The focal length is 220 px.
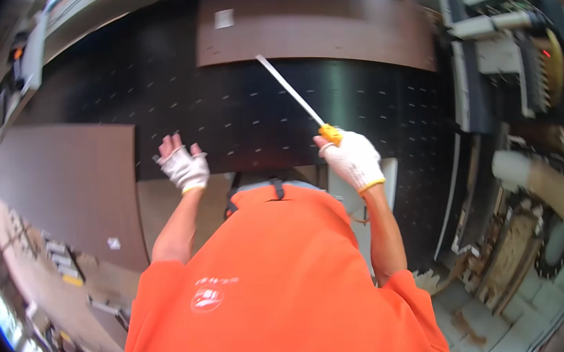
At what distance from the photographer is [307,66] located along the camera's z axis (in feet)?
1.835

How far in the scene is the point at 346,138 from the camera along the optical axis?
1.282ft

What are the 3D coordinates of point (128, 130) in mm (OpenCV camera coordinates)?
(-482, -138, 533)

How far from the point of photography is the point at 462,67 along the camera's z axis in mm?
400

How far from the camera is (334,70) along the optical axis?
56.4cm

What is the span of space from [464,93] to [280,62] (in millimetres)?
556

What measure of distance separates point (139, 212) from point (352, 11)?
3.095 feet

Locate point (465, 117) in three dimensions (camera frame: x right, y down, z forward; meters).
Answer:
(0.530, -0.165, 0.436)

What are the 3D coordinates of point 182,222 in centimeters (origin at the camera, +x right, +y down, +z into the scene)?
(-22.9, 10.8, 44.7)

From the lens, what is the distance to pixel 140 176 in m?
0.602

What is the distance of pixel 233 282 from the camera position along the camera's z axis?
0.252 metres

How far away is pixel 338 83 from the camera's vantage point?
57.6 centimetres

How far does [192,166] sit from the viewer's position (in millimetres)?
568

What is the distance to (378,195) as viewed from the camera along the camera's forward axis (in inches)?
14.33

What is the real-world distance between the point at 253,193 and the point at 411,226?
0.640 metres

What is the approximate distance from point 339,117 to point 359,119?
0.065 m

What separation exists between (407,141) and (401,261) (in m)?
0.444
